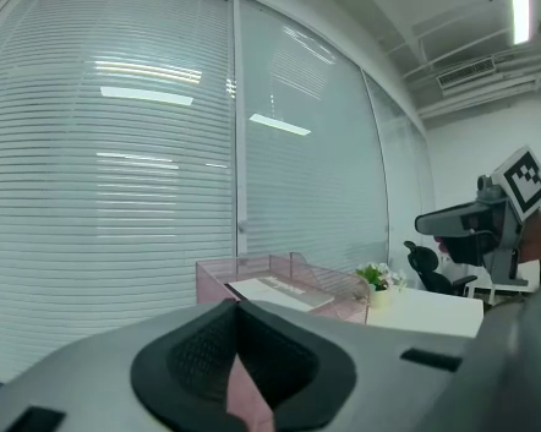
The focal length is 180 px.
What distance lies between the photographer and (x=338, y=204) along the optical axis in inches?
34.39

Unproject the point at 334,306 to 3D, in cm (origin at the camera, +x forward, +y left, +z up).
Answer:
(30.2, -11.4, -15.5)

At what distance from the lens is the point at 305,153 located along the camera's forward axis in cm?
76.6

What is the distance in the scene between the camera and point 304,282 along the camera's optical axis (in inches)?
16.91

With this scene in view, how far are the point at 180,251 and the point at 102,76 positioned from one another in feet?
1.974

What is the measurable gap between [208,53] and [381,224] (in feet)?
4.287

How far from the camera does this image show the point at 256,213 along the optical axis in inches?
24.01

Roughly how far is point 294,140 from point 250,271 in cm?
54.0

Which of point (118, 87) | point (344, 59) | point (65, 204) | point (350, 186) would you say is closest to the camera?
point (65, 204)

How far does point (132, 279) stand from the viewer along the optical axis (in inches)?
15.19

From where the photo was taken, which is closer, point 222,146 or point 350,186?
point 222,146

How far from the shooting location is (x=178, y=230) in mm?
467

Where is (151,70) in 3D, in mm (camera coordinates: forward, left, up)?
(422, 366, 480)

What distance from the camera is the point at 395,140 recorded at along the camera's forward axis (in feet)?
4.950

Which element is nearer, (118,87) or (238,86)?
(118,87)

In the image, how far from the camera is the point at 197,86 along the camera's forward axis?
51.5 centimetres

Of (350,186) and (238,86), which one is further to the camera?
(350,186)

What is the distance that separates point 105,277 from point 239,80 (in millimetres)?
795

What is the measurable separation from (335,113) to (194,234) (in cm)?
97.1

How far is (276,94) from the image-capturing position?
0.702 metres

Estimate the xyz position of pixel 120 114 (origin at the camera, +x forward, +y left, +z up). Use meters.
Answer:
(0.376, 0.414, 0.295)

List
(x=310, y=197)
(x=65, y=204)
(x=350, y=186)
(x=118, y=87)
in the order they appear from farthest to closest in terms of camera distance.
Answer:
1. (x=350, y=186)
2. (x=310, y=197)
3. (x=118, y=87)
4. (x=65, y=204)

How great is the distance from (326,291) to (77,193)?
635 millimetres
